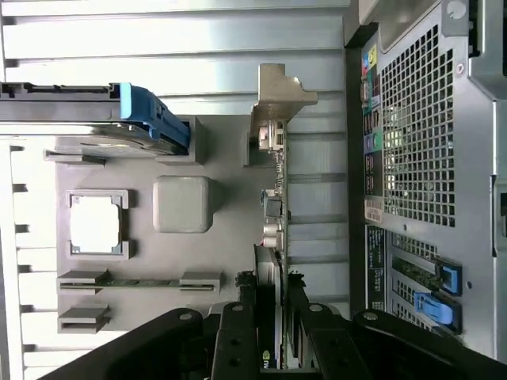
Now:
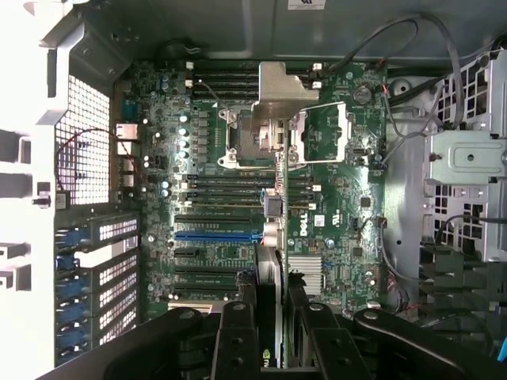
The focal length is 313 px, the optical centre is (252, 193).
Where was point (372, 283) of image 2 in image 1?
out of view
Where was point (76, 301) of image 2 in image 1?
hidden
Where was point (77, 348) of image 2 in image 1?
out of view
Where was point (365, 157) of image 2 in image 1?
out of view
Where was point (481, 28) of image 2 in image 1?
out of view
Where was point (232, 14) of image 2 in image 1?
out of view
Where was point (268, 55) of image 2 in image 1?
out of view
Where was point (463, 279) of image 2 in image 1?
out of view
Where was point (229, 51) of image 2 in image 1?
out of view
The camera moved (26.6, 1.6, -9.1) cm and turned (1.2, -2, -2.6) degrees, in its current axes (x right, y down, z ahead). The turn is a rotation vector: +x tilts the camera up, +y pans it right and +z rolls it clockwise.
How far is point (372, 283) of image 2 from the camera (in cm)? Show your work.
Same point in image 1: out of view, so can't triangulate
Estimated depth: about 35.3 cm
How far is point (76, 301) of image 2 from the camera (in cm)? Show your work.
Same point in image 1: hidden, so can't triangulate
Estimated depth: about 26.0 cm
